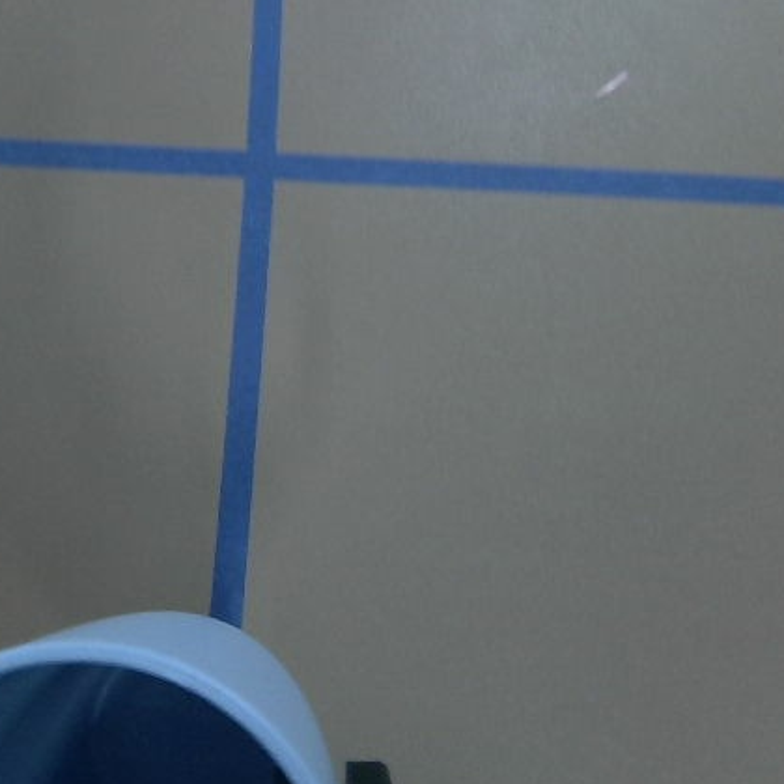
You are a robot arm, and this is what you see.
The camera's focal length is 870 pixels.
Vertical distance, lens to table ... 275 mm
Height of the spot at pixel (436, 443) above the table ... 0 mm
